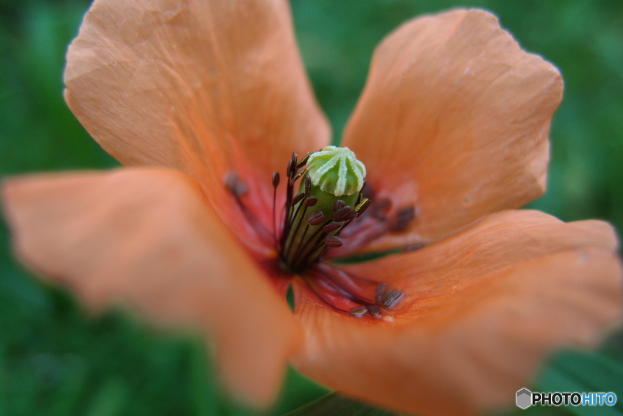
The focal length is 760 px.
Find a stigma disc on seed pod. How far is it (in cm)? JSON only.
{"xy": [336, 171], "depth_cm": 6.2}
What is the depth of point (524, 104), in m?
0.06
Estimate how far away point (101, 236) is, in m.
0.04
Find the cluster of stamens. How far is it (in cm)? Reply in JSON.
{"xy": [323, 237], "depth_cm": 6.6}
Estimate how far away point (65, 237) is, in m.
0.04
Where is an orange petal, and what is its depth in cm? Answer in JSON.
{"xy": [453, 122], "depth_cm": 6.6}
